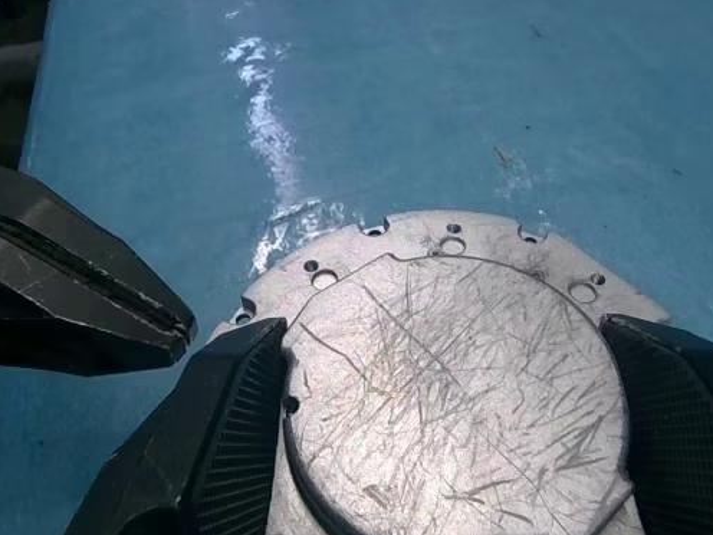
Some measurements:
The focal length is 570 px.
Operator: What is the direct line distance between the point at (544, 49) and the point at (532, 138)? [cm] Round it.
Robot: I get 6 cm.
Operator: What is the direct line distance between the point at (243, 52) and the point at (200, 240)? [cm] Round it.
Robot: I get 11 cm.
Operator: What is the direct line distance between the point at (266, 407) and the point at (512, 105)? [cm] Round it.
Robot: I get 17 cm.
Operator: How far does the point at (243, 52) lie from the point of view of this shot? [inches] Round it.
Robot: It's roughly 10 in from the lens.
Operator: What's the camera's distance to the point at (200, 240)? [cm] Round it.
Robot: 18 cm, roughly.
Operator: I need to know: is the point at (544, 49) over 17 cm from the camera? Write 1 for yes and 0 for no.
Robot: 1
